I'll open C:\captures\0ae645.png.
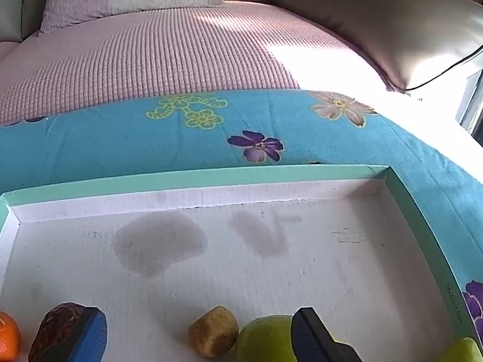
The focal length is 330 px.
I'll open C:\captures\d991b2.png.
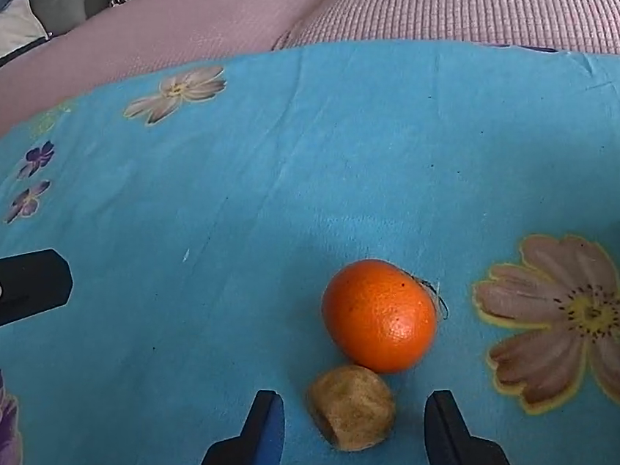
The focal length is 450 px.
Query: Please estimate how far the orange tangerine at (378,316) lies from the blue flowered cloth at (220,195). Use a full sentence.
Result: The segment joining the orange tangerine at (378,316) and the blue flowered cloth at (220,195) has a length of 12 cm.
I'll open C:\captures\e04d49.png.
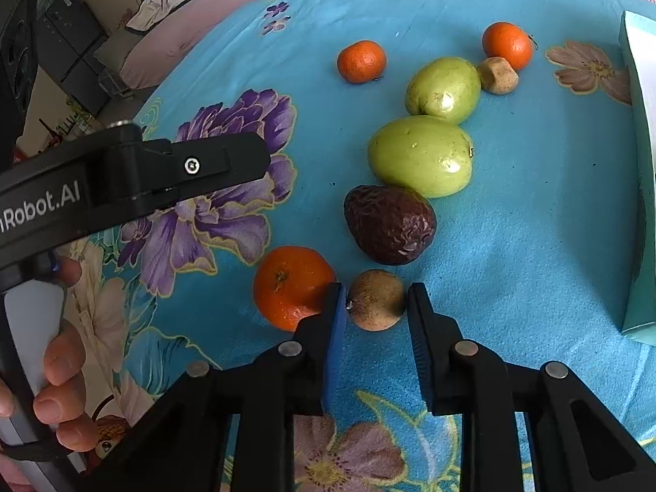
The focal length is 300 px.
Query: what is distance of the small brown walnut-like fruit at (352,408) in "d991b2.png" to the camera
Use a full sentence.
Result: The small brown walnut-like fruit at (352,408) in "d991b2.png" sits 12 cm from the camera.
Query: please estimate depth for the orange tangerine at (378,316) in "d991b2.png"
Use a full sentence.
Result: The z-distance from the camera to the orange tangerine at (378,316) in "d991b2.png" is 12 cm.
